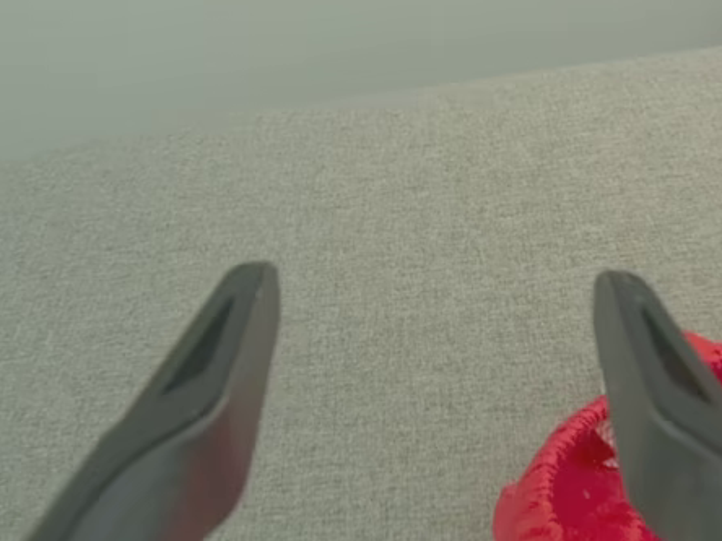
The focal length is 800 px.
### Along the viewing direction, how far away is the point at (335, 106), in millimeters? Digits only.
429

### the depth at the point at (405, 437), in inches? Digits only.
10.2

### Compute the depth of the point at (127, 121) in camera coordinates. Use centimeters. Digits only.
86.4

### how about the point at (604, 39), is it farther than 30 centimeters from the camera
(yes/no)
Yes

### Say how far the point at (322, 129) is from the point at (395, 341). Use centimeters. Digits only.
15.9

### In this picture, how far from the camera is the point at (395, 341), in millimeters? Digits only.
287

